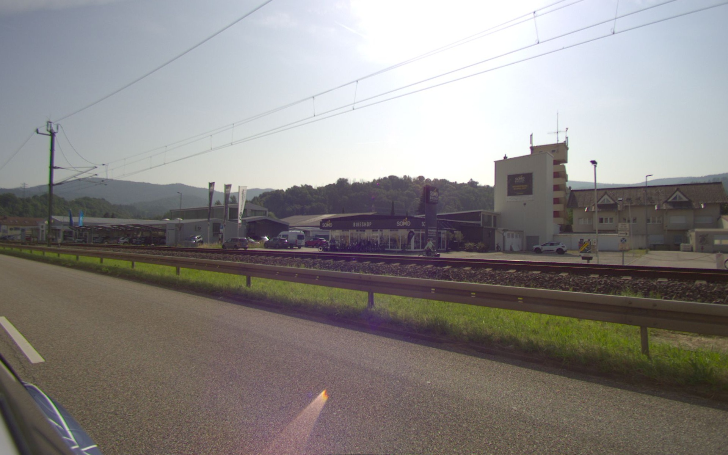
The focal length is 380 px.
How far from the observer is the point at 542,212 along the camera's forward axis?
56938mm

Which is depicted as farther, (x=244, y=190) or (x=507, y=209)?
(x=507, y=209)

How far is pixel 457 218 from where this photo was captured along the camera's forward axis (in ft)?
192

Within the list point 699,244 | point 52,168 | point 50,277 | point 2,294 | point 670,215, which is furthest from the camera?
point 670,215

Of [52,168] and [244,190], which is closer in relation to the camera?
[52,168]

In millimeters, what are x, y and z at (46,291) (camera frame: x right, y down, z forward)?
(-8428, 1720, 10229)

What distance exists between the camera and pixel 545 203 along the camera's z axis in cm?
5669

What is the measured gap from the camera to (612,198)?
7081 cm

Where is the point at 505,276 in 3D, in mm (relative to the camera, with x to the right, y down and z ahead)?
(3642, 1207, 9385)

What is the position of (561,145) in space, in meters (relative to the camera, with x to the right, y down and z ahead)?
(42.26, -16.27, 78.79)

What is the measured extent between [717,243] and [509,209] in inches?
1053

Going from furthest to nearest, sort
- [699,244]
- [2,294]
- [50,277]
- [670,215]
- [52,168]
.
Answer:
[670,215] > [699,244] > [52,168] > [50,277] > [2,294]

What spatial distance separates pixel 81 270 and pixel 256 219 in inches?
2436

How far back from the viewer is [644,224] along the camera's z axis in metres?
68.0

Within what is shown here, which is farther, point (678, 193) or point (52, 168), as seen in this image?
point (678, 193)

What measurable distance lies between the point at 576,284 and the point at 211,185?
51046 mm

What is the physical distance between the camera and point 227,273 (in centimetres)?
982

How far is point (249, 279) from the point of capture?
36.4 ft

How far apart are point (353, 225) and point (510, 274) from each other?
122 ft

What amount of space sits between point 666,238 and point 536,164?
1183 inches

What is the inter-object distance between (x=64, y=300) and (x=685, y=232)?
84024mm

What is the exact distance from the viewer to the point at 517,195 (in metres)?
59.3

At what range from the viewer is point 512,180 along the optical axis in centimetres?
5986
